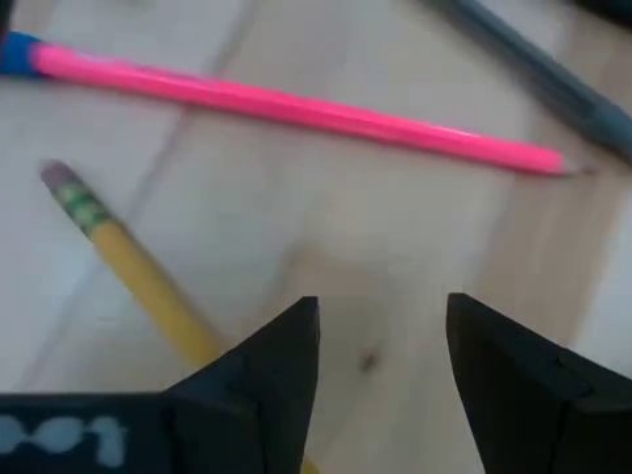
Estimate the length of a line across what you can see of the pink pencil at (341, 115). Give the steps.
Real size ≈ 15.8 cm
Opposite edges: (0, 52), (563, 156)
Apparent size = √((563 − 0)² + (156 − 52)²) = 573 px
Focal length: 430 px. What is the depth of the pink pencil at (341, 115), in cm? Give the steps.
Distance = focal length × real size / apparent size = 430 × 15.8 / 573 = 11.9 cm
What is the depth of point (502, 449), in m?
0.077
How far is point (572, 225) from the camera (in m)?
0.132
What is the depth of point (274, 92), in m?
0.119
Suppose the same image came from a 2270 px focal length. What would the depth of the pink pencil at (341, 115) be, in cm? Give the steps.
Distance = focal length × real size / apparent size = 2270 × 15.8 / 573 = 62.6 cm
